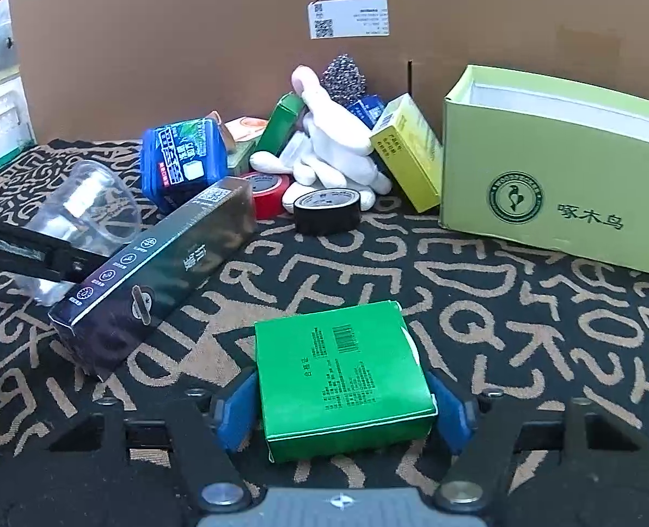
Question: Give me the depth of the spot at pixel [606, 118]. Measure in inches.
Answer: ~11 in.

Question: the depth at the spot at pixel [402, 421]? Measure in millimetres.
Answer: ~111 mm.

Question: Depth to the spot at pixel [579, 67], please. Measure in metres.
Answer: ~0.30 m.

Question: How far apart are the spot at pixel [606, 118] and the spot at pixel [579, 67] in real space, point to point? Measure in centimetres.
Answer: ~6 cm.

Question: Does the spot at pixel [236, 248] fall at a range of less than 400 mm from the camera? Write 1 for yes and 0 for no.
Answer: 1

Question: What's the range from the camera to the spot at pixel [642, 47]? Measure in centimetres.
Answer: ~25 cm.

